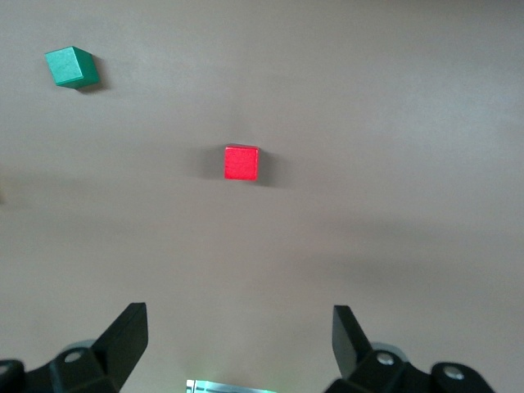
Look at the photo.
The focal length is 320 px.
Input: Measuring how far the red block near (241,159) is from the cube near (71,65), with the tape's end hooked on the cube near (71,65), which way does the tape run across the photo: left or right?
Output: right
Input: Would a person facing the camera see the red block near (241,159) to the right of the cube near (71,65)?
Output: no
